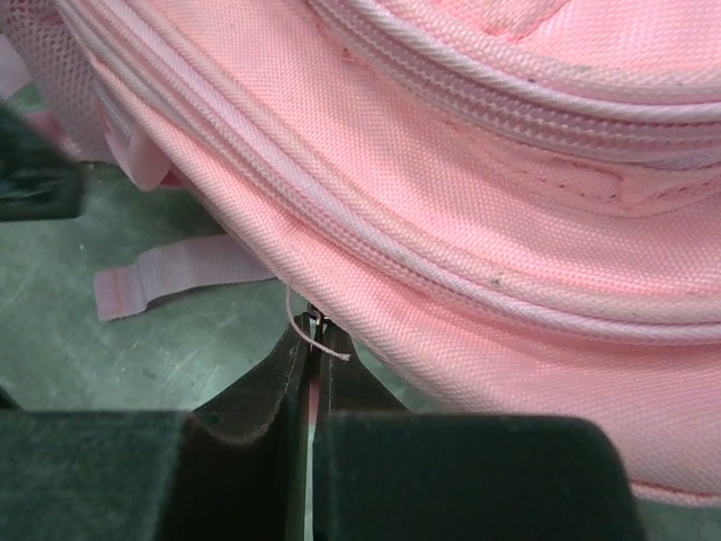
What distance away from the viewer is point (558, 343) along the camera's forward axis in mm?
99

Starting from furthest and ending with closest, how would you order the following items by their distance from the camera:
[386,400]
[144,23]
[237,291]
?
1. [237,291]
2. [144,23]
3. [386,400]

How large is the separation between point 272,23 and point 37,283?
213mm

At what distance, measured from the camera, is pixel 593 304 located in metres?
0.09

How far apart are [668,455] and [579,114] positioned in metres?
0.07

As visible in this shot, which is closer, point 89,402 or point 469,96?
point 469,96

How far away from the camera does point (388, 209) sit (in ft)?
0.32

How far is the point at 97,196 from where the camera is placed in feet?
0.82

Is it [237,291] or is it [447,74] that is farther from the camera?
[237,291]

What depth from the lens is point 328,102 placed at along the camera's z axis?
0.11 metres

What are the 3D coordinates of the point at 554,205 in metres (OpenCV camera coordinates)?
(0.039, -0.013, 0.099)

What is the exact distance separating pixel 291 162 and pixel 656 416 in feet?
0.28

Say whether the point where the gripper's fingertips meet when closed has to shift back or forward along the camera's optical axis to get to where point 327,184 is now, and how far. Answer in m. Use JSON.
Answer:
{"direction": "back", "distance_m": 0.049}

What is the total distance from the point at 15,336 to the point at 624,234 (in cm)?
27.7

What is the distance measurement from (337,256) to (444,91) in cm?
3.9

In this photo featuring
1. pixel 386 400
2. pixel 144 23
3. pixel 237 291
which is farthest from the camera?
pixel 237 291

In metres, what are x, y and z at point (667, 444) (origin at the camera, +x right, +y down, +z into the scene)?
(0.057, 0.032, 0.092)

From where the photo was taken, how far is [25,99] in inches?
10.18

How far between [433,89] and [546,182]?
2.9 centimetres

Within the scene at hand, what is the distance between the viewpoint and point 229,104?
0.349ft

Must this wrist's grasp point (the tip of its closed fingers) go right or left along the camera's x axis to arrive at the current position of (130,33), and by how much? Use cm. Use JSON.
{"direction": "left", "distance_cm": 4.2}

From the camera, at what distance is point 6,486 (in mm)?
29

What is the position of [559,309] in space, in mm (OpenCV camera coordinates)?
(38, 7, 95)

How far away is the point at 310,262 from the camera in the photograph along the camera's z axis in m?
0.10

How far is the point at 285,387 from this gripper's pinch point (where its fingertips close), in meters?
0.06

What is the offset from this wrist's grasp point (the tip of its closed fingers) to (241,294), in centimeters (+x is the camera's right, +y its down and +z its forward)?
(-4.3, -0.7, 7.7)
